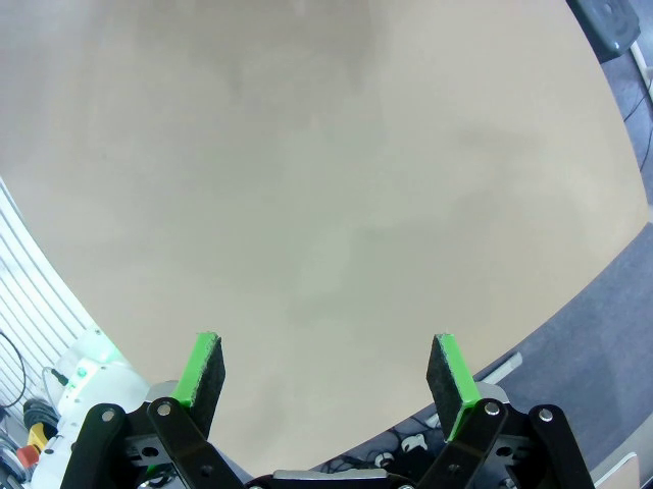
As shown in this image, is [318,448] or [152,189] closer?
[152,189]

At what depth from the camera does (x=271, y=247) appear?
0.315 m

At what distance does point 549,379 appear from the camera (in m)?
1.451

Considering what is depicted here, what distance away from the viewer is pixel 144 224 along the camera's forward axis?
30.0 cm

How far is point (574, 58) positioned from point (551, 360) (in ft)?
5.006

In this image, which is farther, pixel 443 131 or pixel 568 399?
pixel 568 399

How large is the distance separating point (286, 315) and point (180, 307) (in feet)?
0.329

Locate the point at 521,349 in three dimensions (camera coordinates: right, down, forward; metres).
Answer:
(0.823, 0.416, 1.385)

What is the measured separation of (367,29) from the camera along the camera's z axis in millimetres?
272

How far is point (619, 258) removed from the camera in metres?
1.307

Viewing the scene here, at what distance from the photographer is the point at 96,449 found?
0.070 m

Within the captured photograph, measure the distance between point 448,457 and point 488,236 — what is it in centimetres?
29.3

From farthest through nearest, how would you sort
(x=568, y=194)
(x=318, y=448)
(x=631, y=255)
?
(x=631, y=255) > (x=318, y=448) > (x=568, y=194)

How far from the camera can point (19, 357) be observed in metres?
0.467

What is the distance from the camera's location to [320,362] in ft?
1.146

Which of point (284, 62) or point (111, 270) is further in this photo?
point (111, 270)

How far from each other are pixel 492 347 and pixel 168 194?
356mm

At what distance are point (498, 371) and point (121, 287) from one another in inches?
58.09

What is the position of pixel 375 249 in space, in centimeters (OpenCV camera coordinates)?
(4.2, -0.3, 32.4)

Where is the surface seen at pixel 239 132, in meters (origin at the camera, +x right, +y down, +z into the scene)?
(-0.073, -0.098, 0.288)

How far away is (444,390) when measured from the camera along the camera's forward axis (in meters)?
0.111

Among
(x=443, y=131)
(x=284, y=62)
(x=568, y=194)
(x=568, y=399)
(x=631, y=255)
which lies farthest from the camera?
(x=568, y=399)

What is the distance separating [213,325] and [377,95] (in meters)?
0.252
